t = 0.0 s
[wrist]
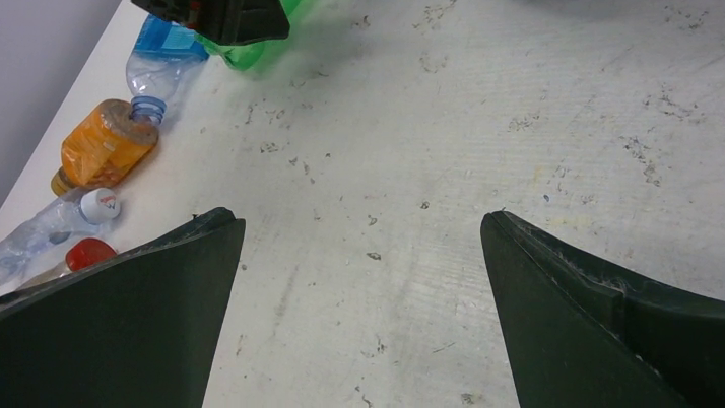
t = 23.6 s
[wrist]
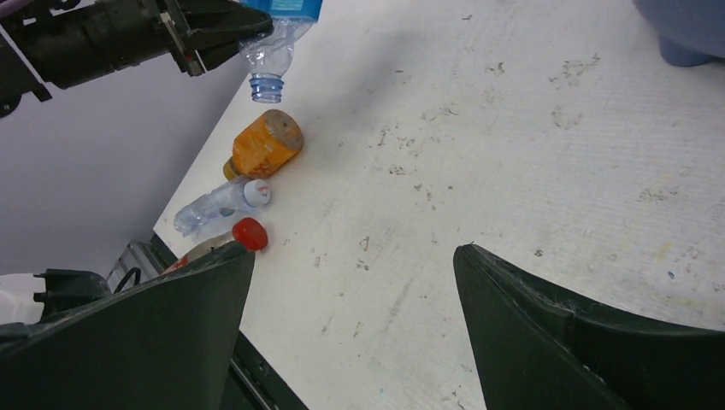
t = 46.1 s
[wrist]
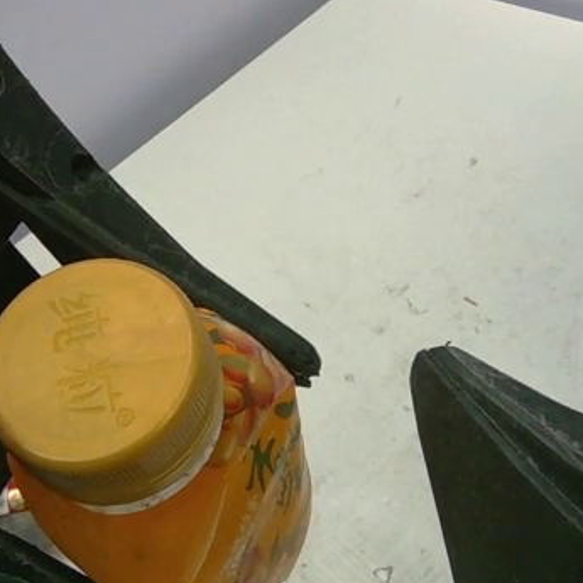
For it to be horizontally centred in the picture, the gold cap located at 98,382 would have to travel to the right.
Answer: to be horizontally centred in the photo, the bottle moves right.
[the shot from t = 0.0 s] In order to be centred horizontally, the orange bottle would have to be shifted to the right.
